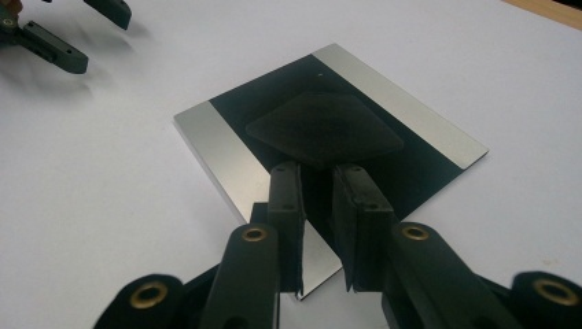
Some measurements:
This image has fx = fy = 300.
Question: is pixel 54,228 further away than 0.34 metres from cam
A. Yes
B. No
Answer: B

Question: Work out how far pixel 110,191 is from the camera's viewpoint.
A. 0.098 metres
B. 0.189 metres
C. 0.051 metres
Answer: B

Question: What's the additional depth of pixel 538,15 compared with pixel 507,128?
A. 0.090 metres
B. 0.043 metres
C. 0.021 metres
Answer: A

